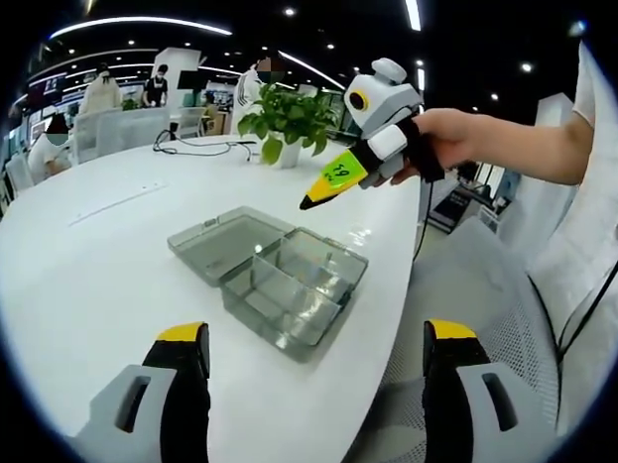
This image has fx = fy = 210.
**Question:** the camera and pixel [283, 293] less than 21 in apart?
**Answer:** Yep.

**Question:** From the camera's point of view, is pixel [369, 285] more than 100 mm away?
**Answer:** Yep.

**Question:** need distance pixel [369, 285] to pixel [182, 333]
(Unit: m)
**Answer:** 0.271

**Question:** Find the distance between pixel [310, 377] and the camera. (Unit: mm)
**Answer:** 166

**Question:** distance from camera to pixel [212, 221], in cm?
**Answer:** 29.9

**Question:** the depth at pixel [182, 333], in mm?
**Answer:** 82

